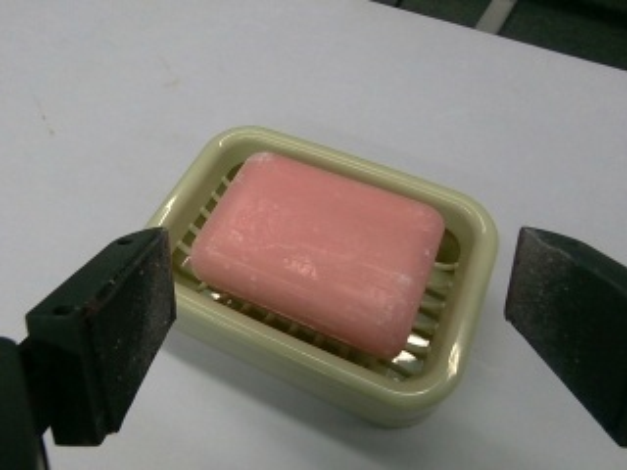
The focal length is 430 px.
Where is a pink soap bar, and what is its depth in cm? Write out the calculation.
Position in the image: (316, 243)
Opposite edges: (216, 206), (422, 289)
Size in pixels = √((422 - 216)² + (289 - 206)²) = 222 px
Actual size ≈ 7.4 cm
Depth = focal length · actual size / size in pixels = 430 · 7.4 / 222 = 14.3 cm
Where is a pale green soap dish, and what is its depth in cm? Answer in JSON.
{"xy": [392, 390], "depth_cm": 12.9}
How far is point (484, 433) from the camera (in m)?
0.15
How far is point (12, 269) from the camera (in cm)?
19.1
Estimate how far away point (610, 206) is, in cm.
19.6
